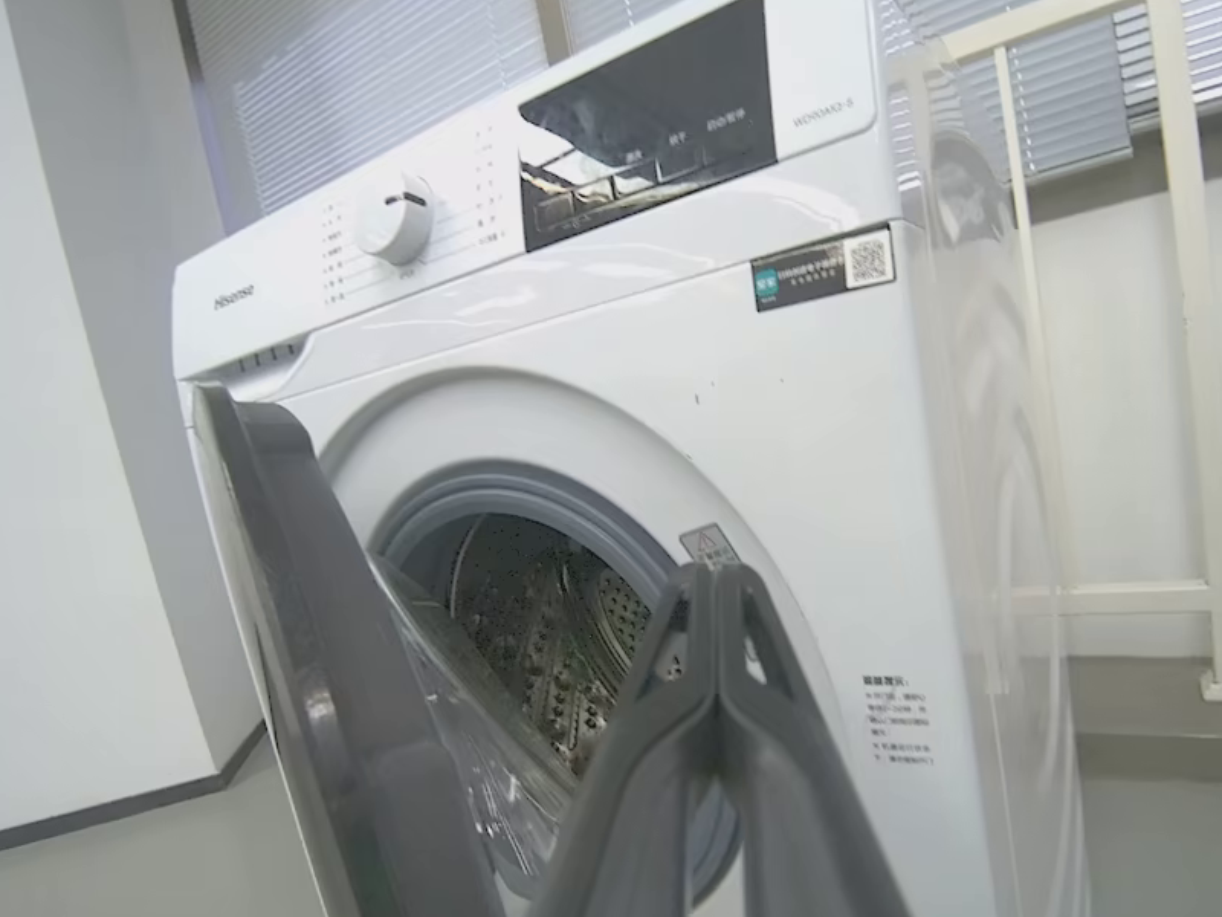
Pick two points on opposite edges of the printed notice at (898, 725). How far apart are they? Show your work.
Physical size: about 4.3 cm
Edges: (895, 674), (901, 764)
Size in pixels = sqrt((901 - 895)^2 + (764 - 674)^2) = 90 px
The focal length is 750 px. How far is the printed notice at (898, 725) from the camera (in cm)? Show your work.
Distance from the camera = focal length * physical size / size in pixels = 750 * 4.3 / 90 = 35.8 cm
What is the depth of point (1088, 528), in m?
1.04
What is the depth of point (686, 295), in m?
0.36
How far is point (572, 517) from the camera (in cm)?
39.9
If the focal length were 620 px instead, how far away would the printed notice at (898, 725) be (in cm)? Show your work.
Distance from the camera = focal length * physical size / size in pixels = 620 * 4.3 / 90 = 29.6 cm
